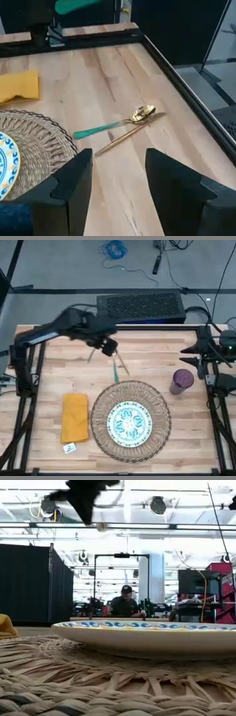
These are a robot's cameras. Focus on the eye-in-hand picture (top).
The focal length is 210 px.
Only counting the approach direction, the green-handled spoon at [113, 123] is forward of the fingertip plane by 37.0 cm.
